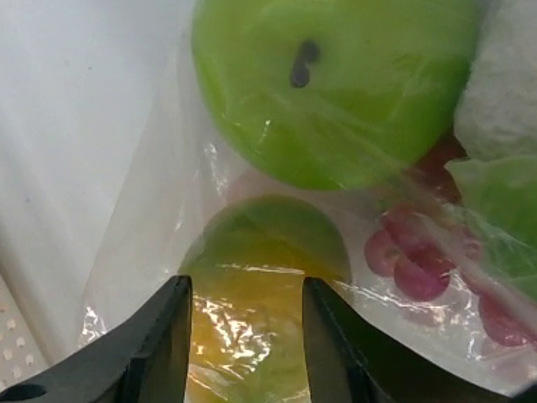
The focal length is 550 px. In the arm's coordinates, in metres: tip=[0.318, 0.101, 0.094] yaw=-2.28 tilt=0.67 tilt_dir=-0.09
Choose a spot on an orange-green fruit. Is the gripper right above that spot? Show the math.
Orange-green fruit: at (253, 255)
Spot straight below the gripper: (283, 252)
Gap right in the image ≈ -0.010 m
Gap up in the image ≈ -0.002 m
Image right, in the arm's axes = (cos(yaw), sin(yaw)) = (cos(-2.28), sin(-2.28)) = (-0.651, -0.759)
Image up, in the arm's axes = (-sin(yaw), cos(yaw)) = (0.759, -0.651)
Move = gap right × image right + gap up × image up = -0.010 × (-0.651, -0.759) + (-0.002) × (0.759, -0.651) = (0.005, 0.009) m
Goal = tip + move = (0.318, 0.101) + (0.005, 0.009) = (0.323, 0.110) m
Length of the move = √(0.005² + 0.009²) = 0.010 m
Lined up (within 0.02 m)? 0.010 < 0.02, so yes
